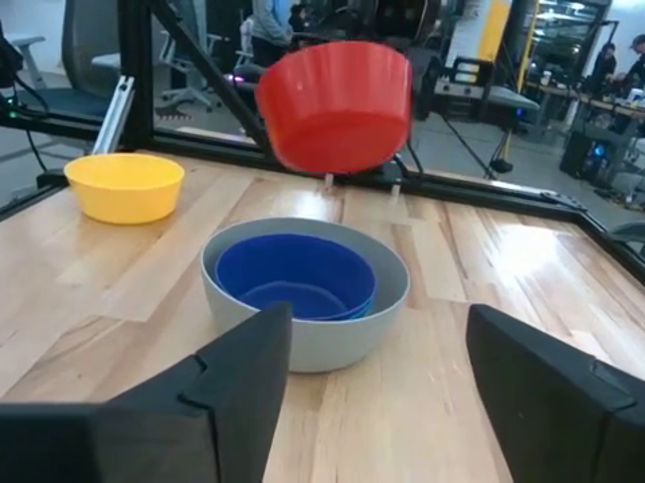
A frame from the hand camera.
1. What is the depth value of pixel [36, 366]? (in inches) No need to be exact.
11 in
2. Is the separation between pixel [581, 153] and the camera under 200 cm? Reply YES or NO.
NO
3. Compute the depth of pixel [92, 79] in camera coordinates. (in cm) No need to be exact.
223 cm
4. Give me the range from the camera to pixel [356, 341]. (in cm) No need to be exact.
30 cm
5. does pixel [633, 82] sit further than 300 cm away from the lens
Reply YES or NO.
YES
